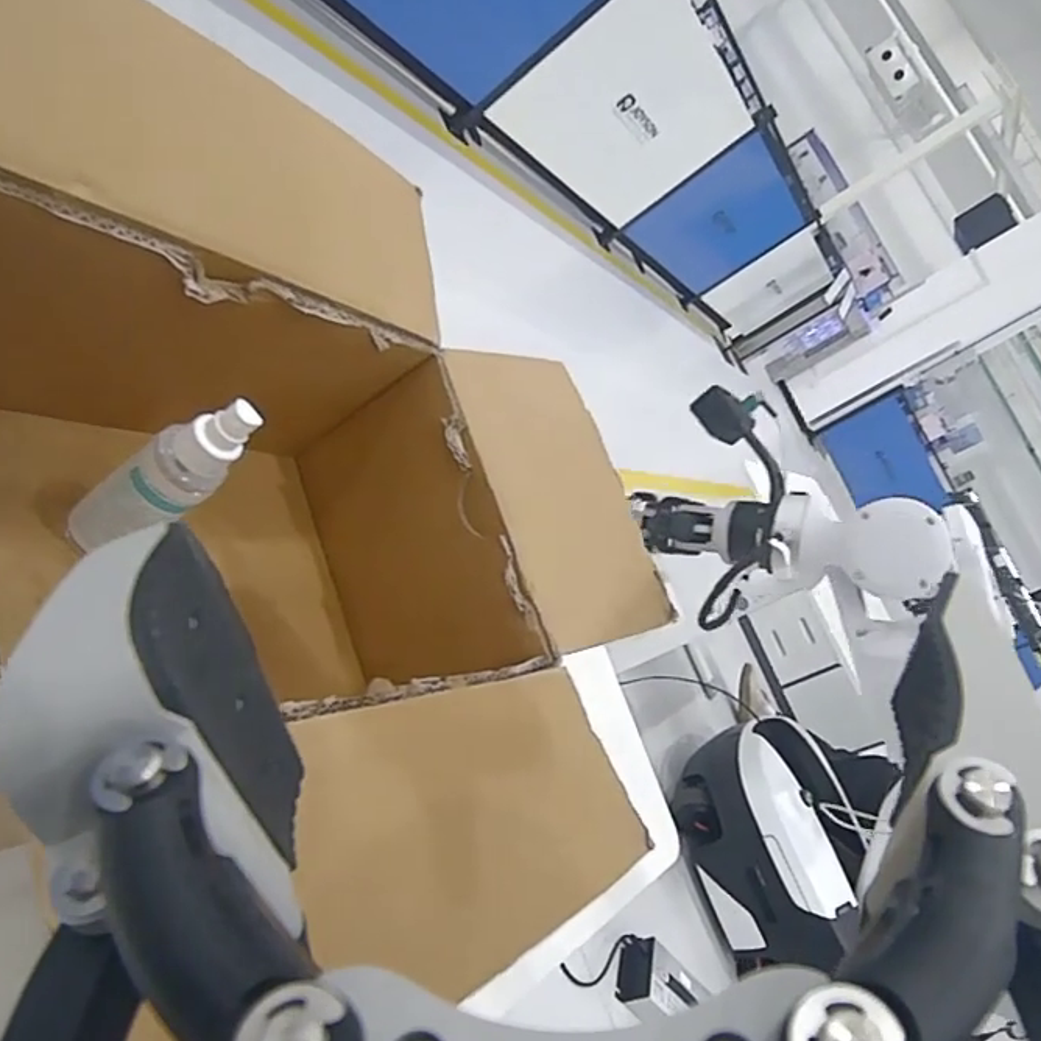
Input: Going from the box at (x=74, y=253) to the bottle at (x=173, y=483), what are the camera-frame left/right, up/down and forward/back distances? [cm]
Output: right: 2.2, down: 9.8 and forward: 4.7
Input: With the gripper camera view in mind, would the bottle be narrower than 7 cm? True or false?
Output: True
